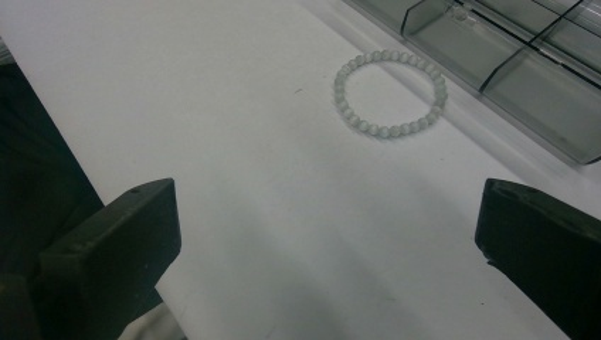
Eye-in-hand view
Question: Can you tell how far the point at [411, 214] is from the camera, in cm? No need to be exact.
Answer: Approx. 15 cm.

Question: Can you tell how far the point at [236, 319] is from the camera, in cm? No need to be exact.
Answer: Approx. 13 cm.

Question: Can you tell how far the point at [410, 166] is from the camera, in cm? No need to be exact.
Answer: Approx. 16 cm.

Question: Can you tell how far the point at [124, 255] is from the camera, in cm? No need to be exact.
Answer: Approx. 7 cm.

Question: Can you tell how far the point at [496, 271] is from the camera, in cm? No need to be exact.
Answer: Approx. 14 cm.

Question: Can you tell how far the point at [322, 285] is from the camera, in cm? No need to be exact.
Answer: Approx. 14 cm.

